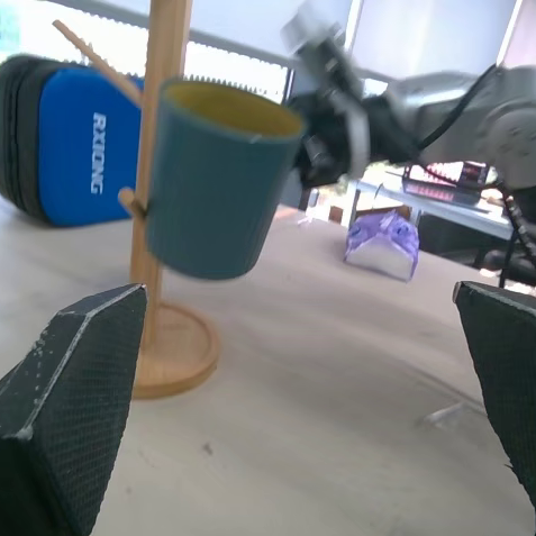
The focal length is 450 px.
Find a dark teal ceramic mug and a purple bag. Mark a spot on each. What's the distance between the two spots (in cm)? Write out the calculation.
Dark teal ceramic mug: at (225, 143), depth ≈ 20.6 cm
Purple bag: at (382, 241), depth ≈ 58.4 cm
Difference in the image plane ≈ 17.7 cm
Depth difference = 58.4 - 20.6 = 37.8 cm
Distance = √(difference in the image plane² + depth difference²) = √(17.7² + 37.8²) = 41.7 cm
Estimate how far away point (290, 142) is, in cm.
23.1
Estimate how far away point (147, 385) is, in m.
0.287
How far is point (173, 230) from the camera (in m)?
0.249
